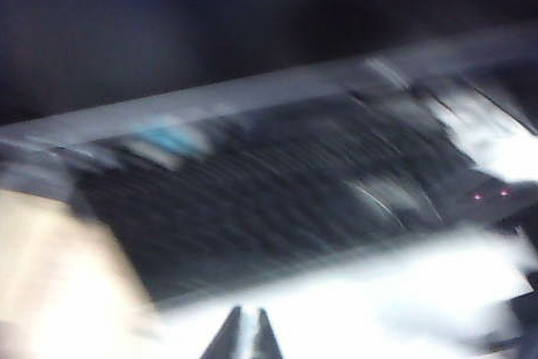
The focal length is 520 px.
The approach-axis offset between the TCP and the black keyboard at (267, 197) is 291 millimeters.
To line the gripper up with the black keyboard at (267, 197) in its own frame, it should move 22 millimeters left and 208 millimeters down.
